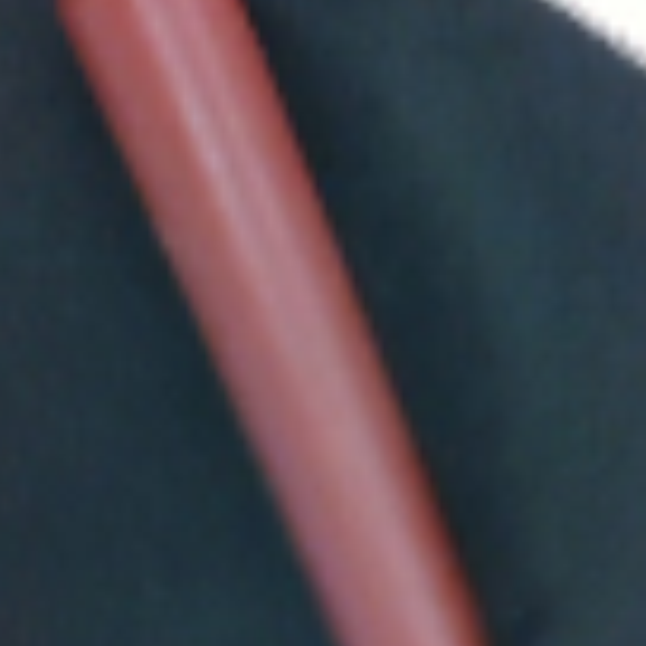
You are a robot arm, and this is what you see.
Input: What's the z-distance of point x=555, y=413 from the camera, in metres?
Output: About 0.158 metres
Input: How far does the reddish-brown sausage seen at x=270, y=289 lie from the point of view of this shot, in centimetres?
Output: About 14.5 centimetres
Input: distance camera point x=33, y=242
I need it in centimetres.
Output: About 15.5 centimetres
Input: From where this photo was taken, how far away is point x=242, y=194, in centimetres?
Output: About 14.1 centimetres
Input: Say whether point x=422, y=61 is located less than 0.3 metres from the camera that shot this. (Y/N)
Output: Y
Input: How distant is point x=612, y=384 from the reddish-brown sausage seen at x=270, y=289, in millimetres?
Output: About 48 millimetres
